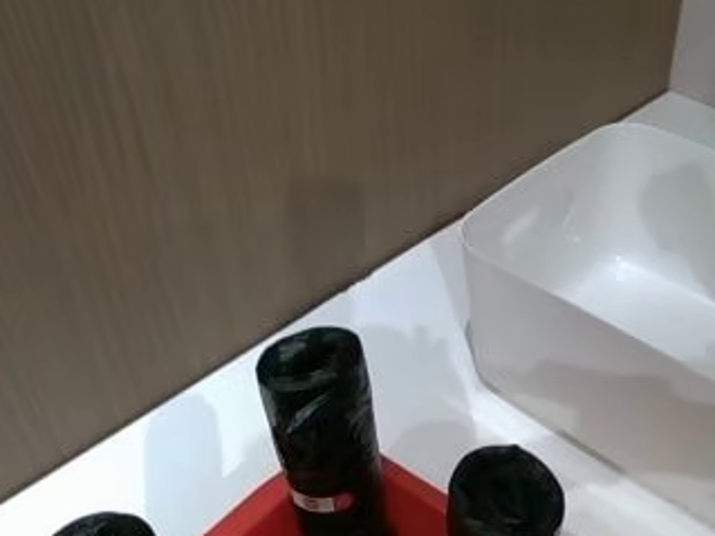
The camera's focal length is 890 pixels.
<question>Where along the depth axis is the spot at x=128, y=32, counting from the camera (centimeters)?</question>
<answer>~46.9 cm</answer>
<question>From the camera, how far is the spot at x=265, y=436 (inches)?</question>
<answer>~22.5 in</answer>
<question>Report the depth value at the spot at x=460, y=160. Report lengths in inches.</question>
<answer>~27.4 in</answer>
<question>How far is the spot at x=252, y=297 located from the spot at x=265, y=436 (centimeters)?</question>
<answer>~9.4 cm</answer>
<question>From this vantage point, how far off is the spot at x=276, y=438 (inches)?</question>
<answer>~15.0 in</answer>
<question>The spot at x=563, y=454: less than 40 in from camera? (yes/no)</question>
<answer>yes</answer>
